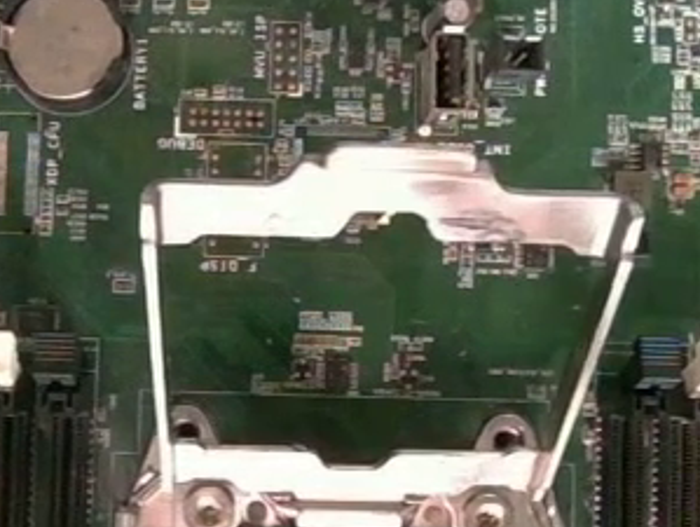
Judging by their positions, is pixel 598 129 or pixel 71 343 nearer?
pixel 71 343

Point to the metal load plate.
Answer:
[216, 211]

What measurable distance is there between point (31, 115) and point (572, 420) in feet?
0.36

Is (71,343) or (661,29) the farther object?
(661,29)

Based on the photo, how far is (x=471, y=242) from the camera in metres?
0.17

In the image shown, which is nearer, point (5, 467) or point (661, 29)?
point (5, 467)

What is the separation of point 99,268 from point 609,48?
0.324 feet

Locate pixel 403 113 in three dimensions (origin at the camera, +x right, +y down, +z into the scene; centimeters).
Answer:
(0.9, -2.6, 16.7)

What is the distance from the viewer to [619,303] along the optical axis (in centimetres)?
17.1

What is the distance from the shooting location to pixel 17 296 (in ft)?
0.52

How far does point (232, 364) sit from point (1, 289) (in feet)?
0.14

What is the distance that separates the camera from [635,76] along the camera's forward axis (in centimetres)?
17.2

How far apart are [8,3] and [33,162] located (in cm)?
2.7

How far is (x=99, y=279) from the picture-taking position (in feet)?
0.52

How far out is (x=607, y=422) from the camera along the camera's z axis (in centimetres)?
16.5

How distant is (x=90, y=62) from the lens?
6.15 inches

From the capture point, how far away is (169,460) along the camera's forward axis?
15.1 cm

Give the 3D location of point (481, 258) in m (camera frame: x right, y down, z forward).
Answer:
(0.023, -0.001, 0.166)
